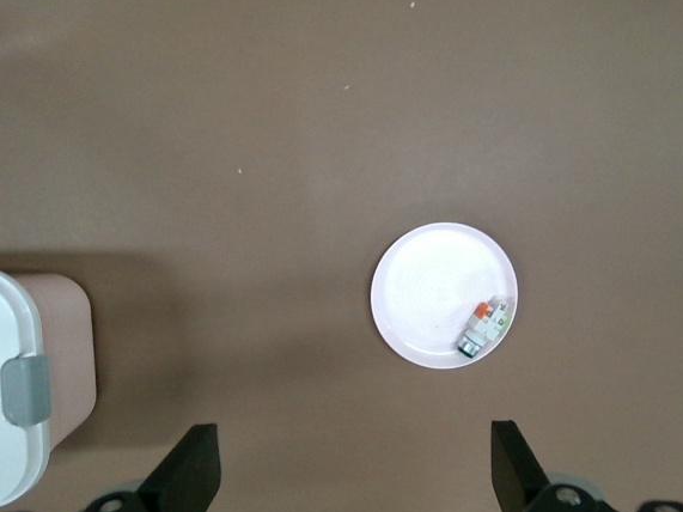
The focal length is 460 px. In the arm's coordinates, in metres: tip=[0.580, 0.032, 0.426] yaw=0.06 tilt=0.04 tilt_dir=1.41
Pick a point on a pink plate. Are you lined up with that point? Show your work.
Pink plate: pixel (419, 285)
Spot straight below the gripper: (370, 286)
Gap right in the picture ≈ 0.062 m
Gap up in the picture ≈ -0.001 m
Picture right, in the arm's axes = (cos(yaw), sin(yaw)) = (cos(0.06), sin(0.06)) = (0.998, 0.060)
Picture up, in the arm's axes = (-sin(yaw), cos(yaw)) = (-0.060, 0.998)
Move = gap right * picture right + gap up * picture up = 0.062 * (0.998, 0.060) + (-0.001) * (-0.060, 0.998) = (0.062, 0.003) m
New position = tip + move = (0.580, 0.032) + (0.062, 0.003) = (0.642, 0.035) m
Length of the move = sqrt(0.062^2 + 0.003^2) = 0.062 m
Lined up (within 0.02 m)? 0.062 >= 0.02, so no
